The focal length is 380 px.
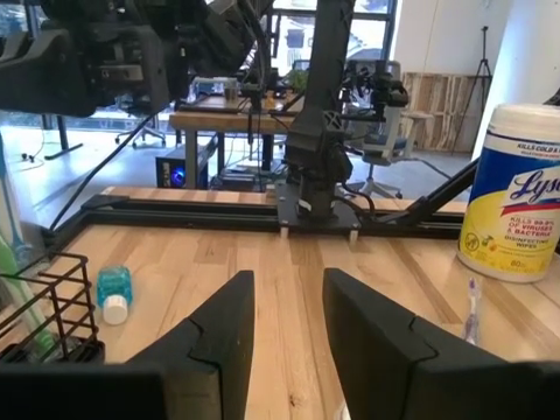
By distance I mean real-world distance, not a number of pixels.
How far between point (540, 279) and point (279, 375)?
390 mm

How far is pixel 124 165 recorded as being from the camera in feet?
12.562

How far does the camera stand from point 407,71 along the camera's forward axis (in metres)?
4.702

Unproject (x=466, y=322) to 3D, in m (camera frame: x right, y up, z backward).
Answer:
(0.197, -0.120, -0.409)

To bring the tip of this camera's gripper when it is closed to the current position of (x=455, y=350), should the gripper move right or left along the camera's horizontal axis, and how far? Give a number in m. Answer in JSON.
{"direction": "right", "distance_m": 0.025}

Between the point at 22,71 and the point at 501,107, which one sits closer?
the point at 22,71

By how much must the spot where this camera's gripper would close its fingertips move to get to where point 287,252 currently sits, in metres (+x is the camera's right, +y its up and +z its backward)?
(0.006, -0.040, -0.428)

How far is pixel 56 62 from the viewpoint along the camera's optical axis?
9.88 inches

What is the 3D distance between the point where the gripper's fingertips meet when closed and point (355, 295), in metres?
0.026

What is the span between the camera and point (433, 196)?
594mm

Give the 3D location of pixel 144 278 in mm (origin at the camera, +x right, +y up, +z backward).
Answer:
(-166, -83, -449)

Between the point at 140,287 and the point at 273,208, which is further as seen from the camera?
the point at 273,208

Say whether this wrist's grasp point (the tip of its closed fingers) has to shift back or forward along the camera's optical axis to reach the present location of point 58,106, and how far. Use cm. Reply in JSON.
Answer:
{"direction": "forward", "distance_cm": 15.0}

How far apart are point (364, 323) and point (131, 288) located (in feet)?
1.265

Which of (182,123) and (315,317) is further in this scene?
(182,123)

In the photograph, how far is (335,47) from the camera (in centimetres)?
52.3

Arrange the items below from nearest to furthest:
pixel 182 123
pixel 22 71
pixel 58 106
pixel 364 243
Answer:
pixel 22 71 → pixel 58 106 → pixel 364 243 → pixel 182 123

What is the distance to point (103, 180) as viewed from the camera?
10.986ft

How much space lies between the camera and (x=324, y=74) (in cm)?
53.7

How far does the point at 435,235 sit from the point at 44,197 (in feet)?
10.172

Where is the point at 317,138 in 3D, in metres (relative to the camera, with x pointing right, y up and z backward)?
(0.052, 0.101, -0.537)

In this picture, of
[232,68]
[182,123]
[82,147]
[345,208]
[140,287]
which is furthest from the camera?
[82,147]

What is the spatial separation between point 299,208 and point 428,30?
478.3 centimetres

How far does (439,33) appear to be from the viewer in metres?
4.556

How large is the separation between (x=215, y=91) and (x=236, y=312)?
102.10 inches

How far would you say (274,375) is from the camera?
0.322 m

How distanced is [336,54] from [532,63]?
4162 mm
